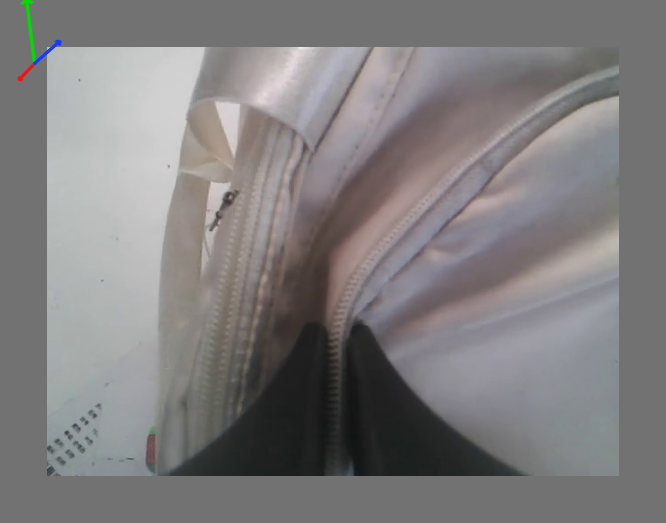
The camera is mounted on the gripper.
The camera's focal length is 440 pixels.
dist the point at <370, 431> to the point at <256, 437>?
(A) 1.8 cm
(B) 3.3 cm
A
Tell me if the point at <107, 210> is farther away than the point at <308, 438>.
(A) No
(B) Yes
B
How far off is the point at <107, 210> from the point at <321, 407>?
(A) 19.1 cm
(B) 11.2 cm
A
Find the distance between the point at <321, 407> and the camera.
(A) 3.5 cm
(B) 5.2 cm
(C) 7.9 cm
C
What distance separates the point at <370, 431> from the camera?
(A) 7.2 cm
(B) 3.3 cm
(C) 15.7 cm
A
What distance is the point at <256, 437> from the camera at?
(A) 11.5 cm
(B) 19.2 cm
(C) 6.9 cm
C
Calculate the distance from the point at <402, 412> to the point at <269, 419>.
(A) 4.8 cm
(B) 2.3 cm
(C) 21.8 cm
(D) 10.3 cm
B
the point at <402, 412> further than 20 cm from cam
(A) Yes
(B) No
B
